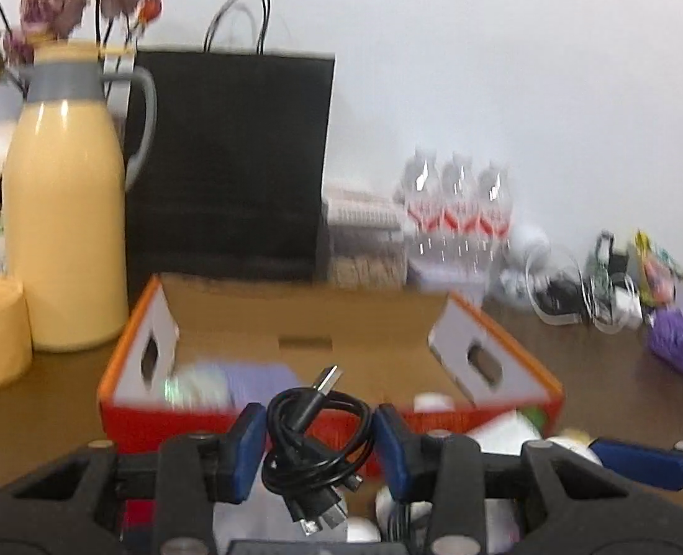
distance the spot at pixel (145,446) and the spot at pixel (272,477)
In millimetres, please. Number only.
165
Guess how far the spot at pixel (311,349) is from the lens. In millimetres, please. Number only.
498
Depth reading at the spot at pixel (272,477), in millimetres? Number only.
130
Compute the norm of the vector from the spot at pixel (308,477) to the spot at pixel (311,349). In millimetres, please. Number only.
372
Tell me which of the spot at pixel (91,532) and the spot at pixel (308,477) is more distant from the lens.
spot at pixel (308,477)
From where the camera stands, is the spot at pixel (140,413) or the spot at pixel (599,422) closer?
spot at pixel (140,413)
